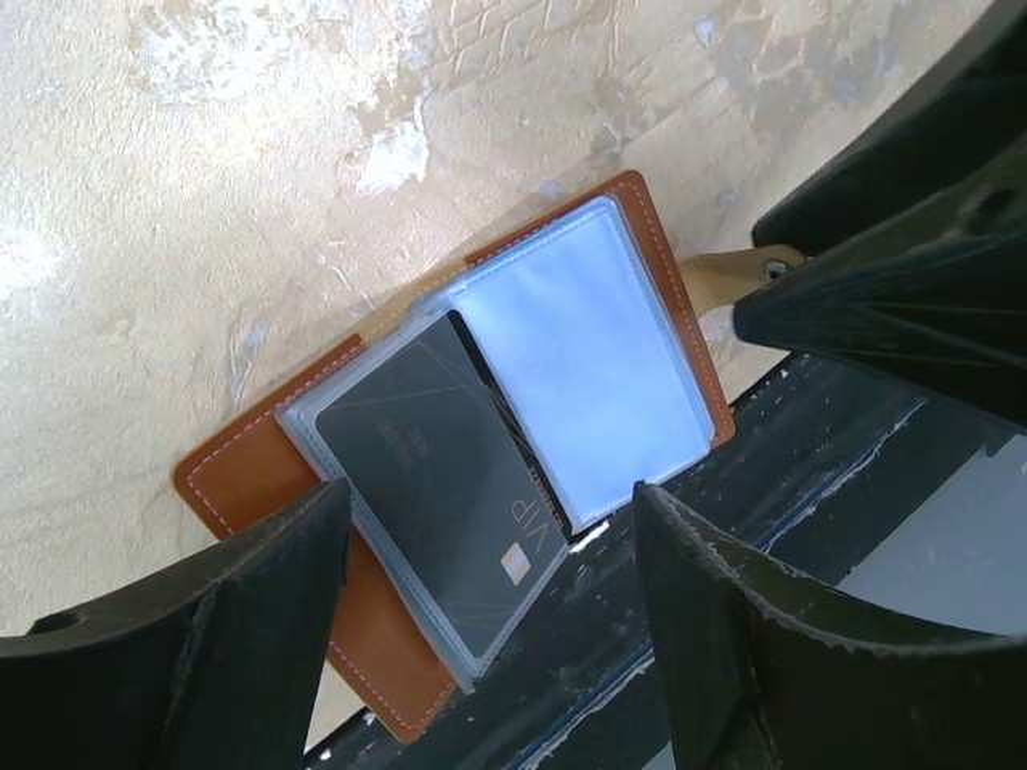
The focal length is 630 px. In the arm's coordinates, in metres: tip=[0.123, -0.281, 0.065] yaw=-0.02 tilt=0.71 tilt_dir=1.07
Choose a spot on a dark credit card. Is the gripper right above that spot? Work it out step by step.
Dark credit card: at (434, 466)
Going straight down, the gripper lands at: (459, 461)
Gap right in the image ≈ -0.008 m
Gap up in the image ≈ 0.001 m
Image right, in the arm's axes = (cos(yaw), sin(yaw)) = (cos(-0.02), sin(-0.02)) = (1.000, -0.020)
Image up, in the arm's axes = (-sin(yaw), cos(yaw)) = (0.020, 1.000)
Move = gap right × image right + gap up × image up = -0.008 × (1.000, -0.020) + 0.001 × (0.020, 1.000) = (-0.008, 0.001) m
Target = tip + move = (0.123, -0.281) + (-0.008, 0.001) = (0.115, -0.280) m
Length of the move = √((-0.008)² + 0.001²) = 0.008 m
Lined up (within 0.02 m)? 0.008 < 0.02, so yes
